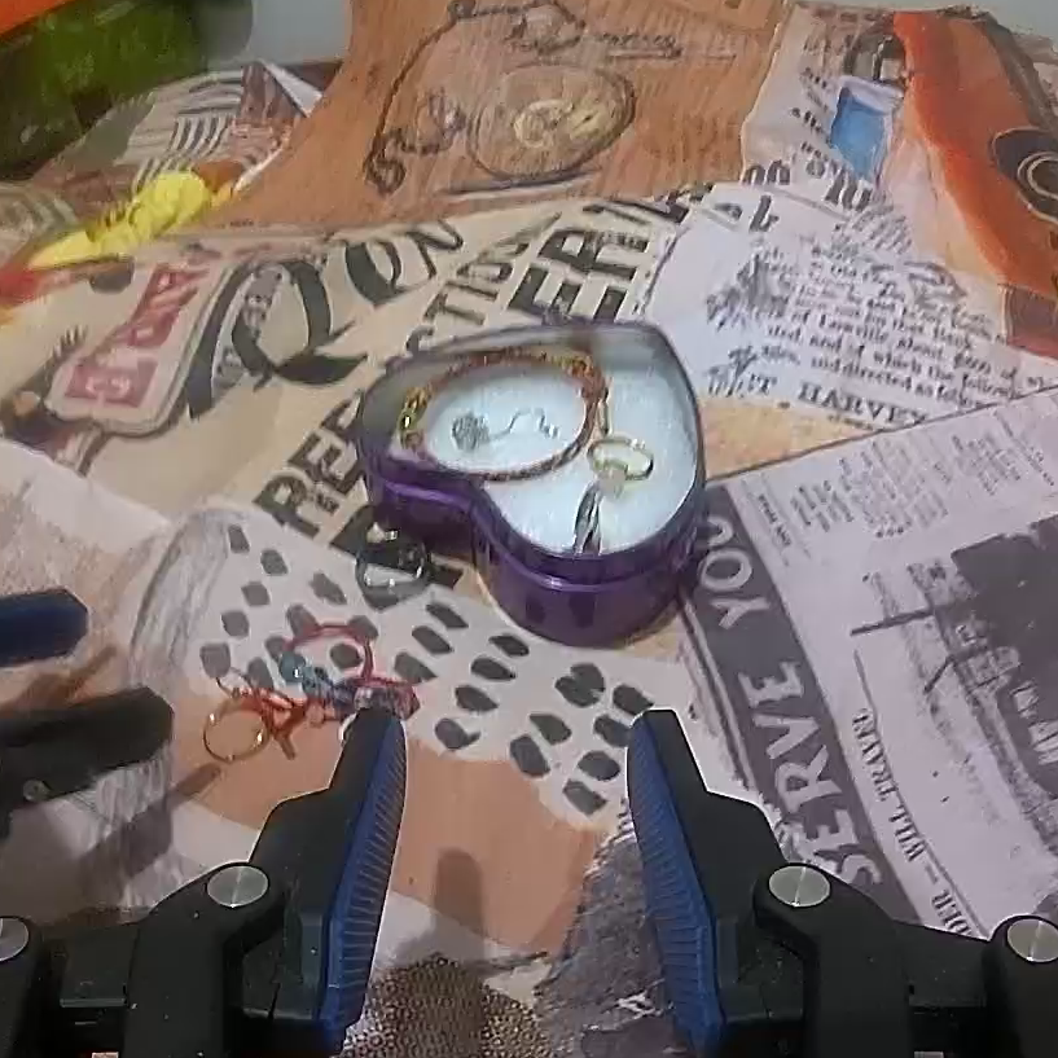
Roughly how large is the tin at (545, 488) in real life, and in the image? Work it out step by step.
Physical size ≈ 9.6 cm
Edges: (375, 516), (706, 462)
Size in the image = √((706 − 375)² + (516 − 462)²) = 335 px
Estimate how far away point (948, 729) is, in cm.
17.5
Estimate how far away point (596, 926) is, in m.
0.148
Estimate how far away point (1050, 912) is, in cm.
13.0
